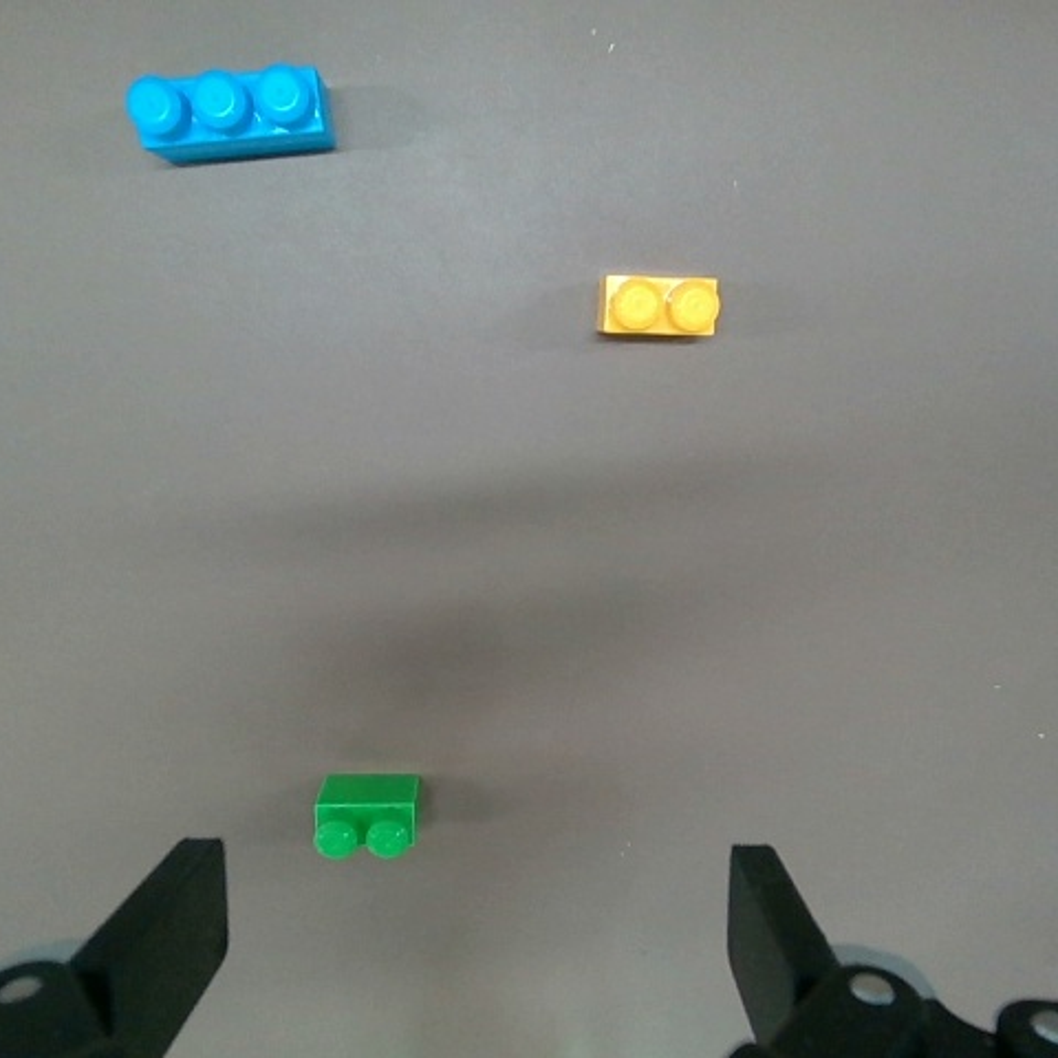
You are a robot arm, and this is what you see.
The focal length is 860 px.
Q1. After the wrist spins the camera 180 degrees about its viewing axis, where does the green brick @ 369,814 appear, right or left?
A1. Right.

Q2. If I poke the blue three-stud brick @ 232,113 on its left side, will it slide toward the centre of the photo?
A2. Yes.

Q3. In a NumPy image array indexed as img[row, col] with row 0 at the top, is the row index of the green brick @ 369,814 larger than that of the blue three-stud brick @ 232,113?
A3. Yes.

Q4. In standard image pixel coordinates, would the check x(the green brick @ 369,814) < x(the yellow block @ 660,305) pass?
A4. Yes.

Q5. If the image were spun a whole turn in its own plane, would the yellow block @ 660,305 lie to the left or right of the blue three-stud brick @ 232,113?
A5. Right.

